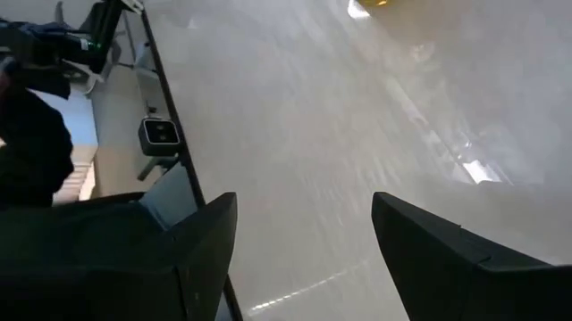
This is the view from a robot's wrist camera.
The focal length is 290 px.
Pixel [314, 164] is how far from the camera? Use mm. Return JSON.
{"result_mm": 256}
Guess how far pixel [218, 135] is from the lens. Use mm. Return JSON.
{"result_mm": 360}
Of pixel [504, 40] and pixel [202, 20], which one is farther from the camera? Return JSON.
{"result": "pixel [202, 20]"}
